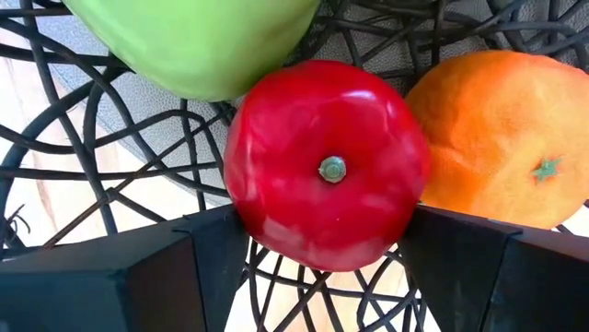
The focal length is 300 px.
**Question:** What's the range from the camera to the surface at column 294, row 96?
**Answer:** About 80 mm from the camera.

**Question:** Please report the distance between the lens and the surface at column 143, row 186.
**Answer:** 178 mm from the camera.

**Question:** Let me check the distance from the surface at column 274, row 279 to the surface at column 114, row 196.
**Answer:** I'd say 85 mm.

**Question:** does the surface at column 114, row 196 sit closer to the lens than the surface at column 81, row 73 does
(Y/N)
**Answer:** Y

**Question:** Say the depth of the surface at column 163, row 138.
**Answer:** 161 mm from the camera.

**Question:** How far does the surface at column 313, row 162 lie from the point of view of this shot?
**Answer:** I'd estimate 81 mm.

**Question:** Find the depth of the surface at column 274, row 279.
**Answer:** I'd estimate 155 mm.

